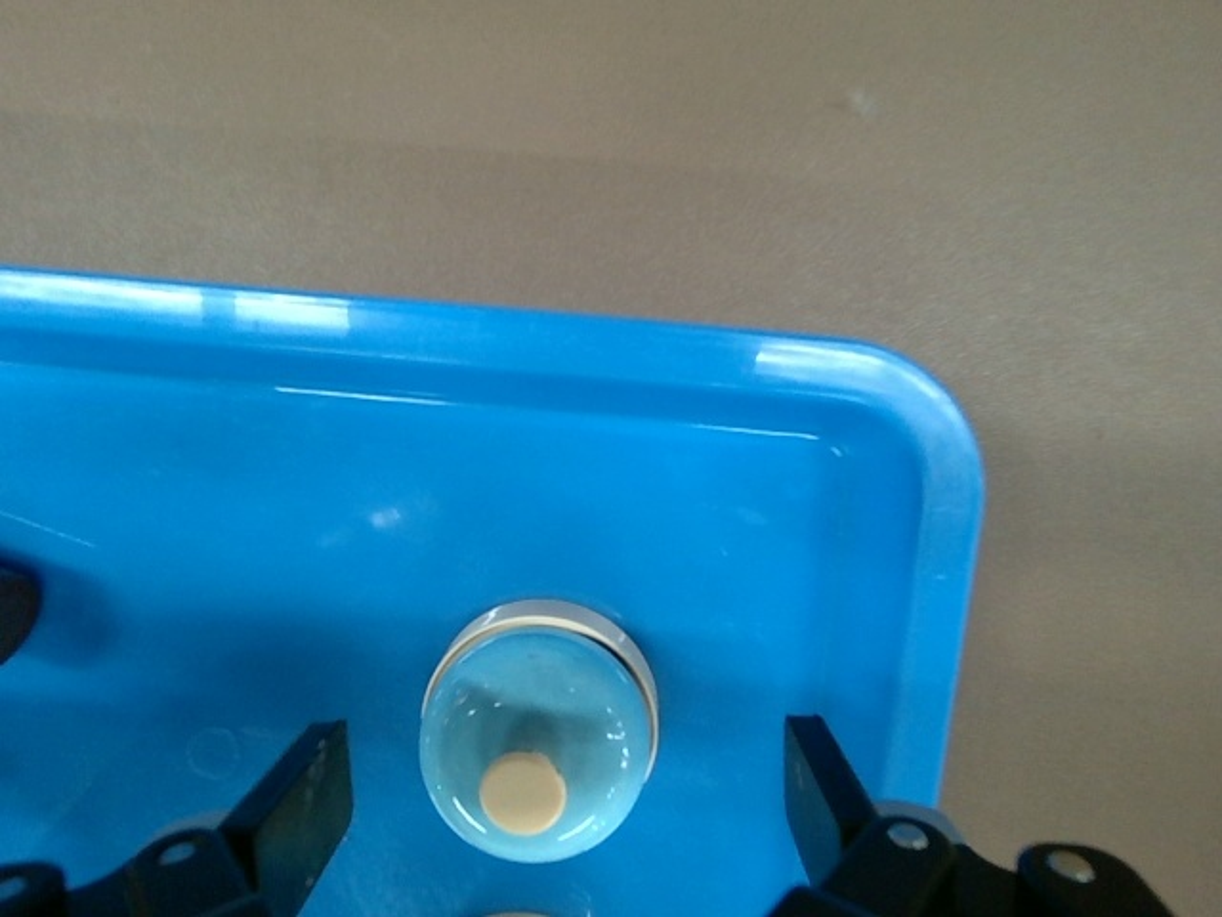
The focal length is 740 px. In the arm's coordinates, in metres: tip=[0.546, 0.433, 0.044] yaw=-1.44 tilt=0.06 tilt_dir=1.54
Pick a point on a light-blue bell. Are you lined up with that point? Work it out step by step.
Light-blue bell: pixel (541, 746)
Going straight down, the gripper lands at: (572, 708)
Error right in the image ≈ -0.007 m
Error up in the image ≈ -0.008 m
Image right, in the arm's axes = (cos(yaw), sin(yaw)) = (cos(-1.44), sin(-1.44)) = (0.130, -0.991)
Image up, in the arm's axes = (-sin(yaw), cos(yaw)) = (0.991, 0.130)
Move = error right × image right + error up × image up = -0.007 × (0.130, -0.991) + (-0.008) × (0.991, 0.130) = (-0.009, 0.006) m
New position = tip + move = (0.546, 0.433) + (-0.009, 0.006) = (0.537, 0.439) m
Distance to move = √((-0.009)² + 0.006²) = 0.011 m
Lined up (within 0.02 m)? 0.011 < 0.02, so yes
